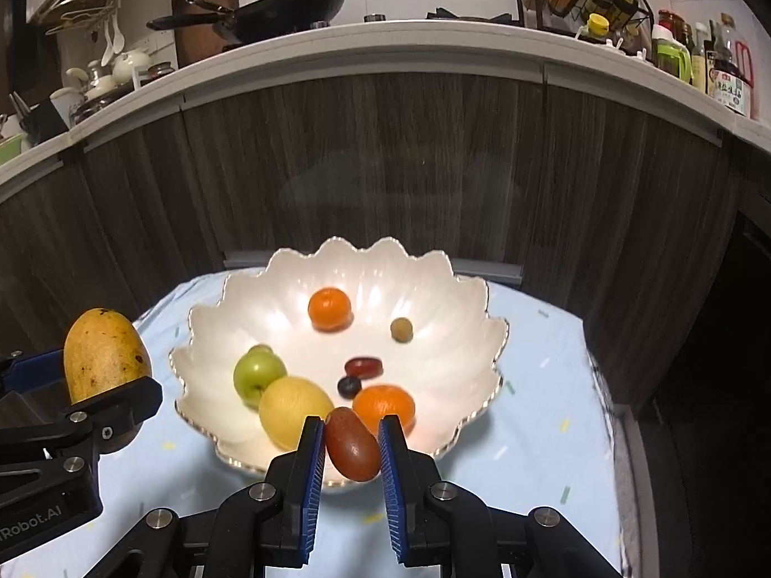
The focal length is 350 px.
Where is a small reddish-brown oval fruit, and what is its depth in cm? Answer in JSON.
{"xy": [353, 444], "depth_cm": 11.0}
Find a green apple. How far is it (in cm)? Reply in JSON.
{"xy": [258, 374], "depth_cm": 27.0}
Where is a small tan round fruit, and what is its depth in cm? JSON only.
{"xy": [402, 330], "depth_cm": 33.0}
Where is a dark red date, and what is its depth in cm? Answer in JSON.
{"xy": [363, 366], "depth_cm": 29.8}
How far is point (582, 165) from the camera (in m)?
0.37
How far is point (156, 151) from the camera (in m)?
0.52
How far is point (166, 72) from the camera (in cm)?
75.2
